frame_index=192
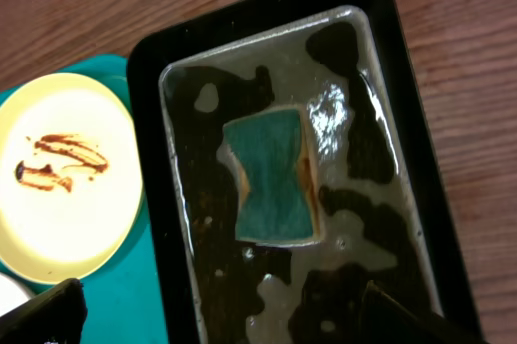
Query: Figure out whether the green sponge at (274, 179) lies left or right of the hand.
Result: right
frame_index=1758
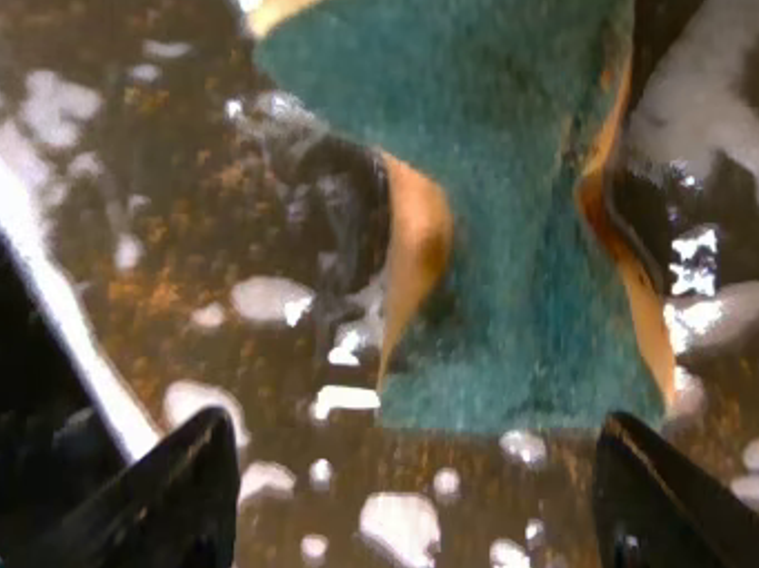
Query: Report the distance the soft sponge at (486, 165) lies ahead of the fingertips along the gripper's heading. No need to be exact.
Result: Roughly 25 mm ahead of the tips.
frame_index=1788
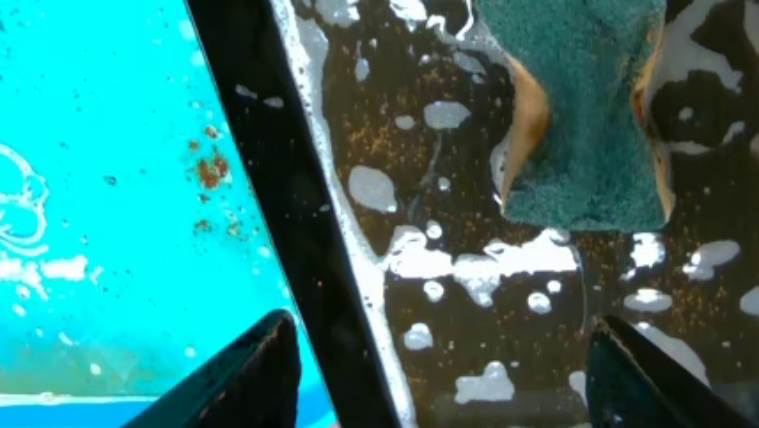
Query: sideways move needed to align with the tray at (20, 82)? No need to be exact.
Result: Approximately 176 mm left.
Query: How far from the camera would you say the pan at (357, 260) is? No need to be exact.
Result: Around 237 mm.
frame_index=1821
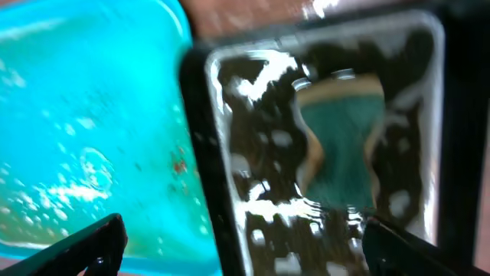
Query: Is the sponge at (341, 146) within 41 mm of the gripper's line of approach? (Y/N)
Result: N
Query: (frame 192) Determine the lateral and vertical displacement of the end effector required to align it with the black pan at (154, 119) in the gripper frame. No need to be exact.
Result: Go 56 mm left and 5 mm up.
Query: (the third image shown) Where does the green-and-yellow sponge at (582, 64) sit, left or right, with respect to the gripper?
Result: Right, that's it.
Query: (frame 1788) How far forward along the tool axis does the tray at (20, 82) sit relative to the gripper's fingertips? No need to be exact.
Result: 152 mm along the approach axis.
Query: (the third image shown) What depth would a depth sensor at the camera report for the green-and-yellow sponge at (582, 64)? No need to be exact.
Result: Close to 169 mm.
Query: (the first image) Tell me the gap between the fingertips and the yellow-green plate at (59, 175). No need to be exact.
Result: About 263 mm.
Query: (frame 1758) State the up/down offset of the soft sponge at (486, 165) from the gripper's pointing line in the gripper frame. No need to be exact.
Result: Approximately 30 mm up.
